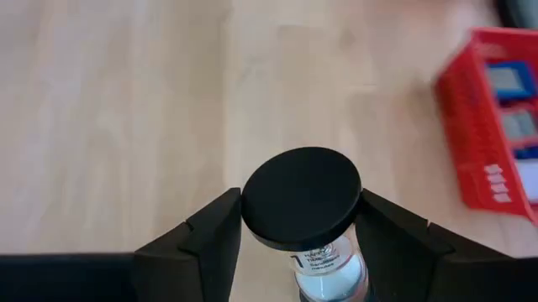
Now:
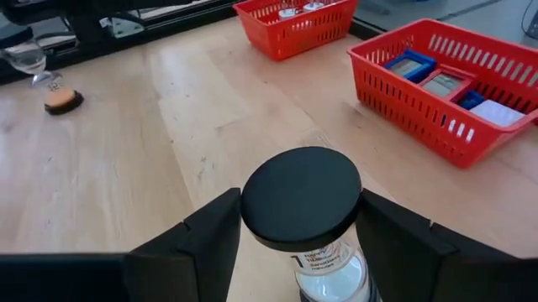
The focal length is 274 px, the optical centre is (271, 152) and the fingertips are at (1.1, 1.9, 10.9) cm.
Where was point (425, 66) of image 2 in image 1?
[522, 93]
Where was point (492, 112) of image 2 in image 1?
[532, 179]
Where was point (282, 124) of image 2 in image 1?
[347, 62]
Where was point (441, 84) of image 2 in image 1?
[519, 123]
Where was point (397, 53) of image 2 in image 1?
[512, 57]
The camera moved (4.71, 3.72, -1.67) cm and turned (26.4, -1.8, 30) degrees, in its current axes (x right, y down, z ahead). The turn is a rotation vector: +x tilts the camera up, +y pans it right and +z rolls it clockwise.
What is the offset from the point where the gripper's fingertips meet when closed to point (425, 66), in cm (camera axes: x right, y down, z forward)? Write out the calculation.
Same point in image 1: (522, 93)
Lens distortion: small
Corrected for the turn = (522, 93) rotated by (-26.4, 1.8, -30) degrees = (485, 102)
Parallax in x = 485 - 425 = 60 px
Pixels from centre = 485 - 271 = 214 px
Depth = (focal length · move right - pixels from centre · move ahead) / parallax = (274 · 4.71 - 214 · (-1.67)) / 60 = (1290.54 - (-357.38)) / 60 = 1647.92 / 60 = 27.5 cm
Right of the camera ≈ 15.7 cm
Down from the camera ≈ -8.7 cm
Offset = (right, down, depth) - fingertips = (15.7, -8.7, 27.5) - (1.1, 1.9, 10.9) = (14.6, -10.6, 16.6) cm
Would the fingertips close on that exact spot? no
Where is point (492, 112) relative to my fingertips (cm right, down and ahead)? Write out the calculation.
Same point in image 1: (532, 179)
Lens distortion: small
Corrected for the turn = (532, 179) rotated by (-26.4, 1.8, -30) degrees = (569, 160)
Parallax in x = 569 - 492 = 77 px
Pixels from centre = 569 - 271 = 298 px
Depth = (focal length · move right - pixels from centre · move ahead) / parallax = (274 · 4.71 - 298 · (-1.67)) / 77 = (1290.54 - (-497.66)) / 77 = 1788.2 / 77 = 23.2 cm
Right of the camera ≈ 19.0 cm
Down from the camera ≈ -3.4 cm
Offset = (right, down, depth) - fingertips = (19.0, -3.4, 23.2) - (1.1, 1.9, 10.9) = (17.9, -5.3, 12.3) cm
Would the fingertips close on that exact spot? no
